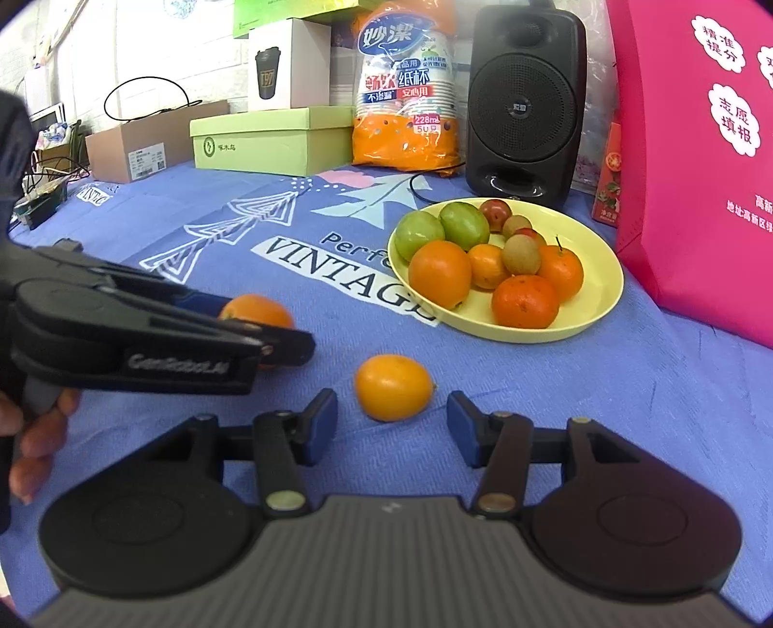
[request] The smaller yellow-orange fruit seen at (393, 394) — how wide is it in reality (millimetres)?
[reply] 35 millimetres.
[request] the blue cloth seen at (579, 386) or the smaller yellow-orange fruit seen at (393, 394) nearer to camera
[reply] The smaller yellow-orange fruit.
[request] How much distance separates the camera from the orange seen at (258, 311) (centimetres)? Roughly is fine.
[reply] 17 centimetres.
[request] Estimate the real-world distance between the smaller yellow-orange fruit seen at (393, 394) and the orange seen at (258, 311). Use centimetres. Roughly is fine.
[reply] 8 centimetres.
